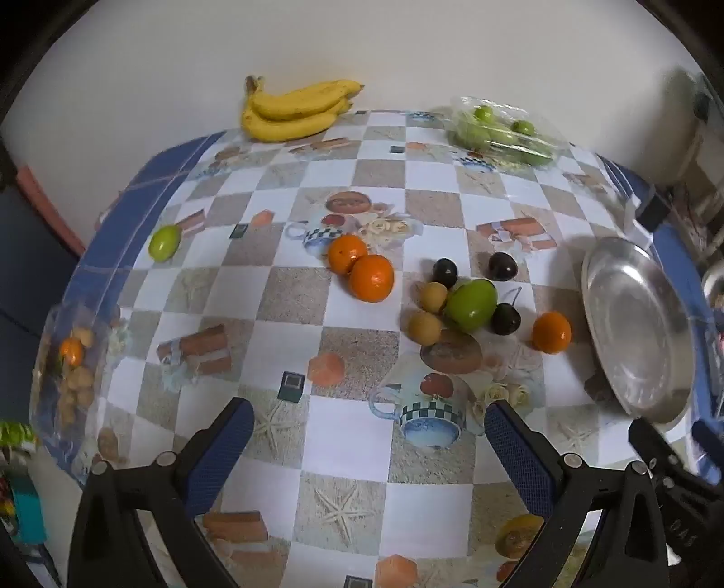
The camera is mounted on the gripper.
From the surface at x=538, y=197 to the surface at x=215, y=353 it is 421 mm.
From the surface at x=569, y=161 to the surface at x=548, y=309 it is 313 mm.
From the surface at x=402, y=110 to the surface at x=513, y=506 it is 606 mm.
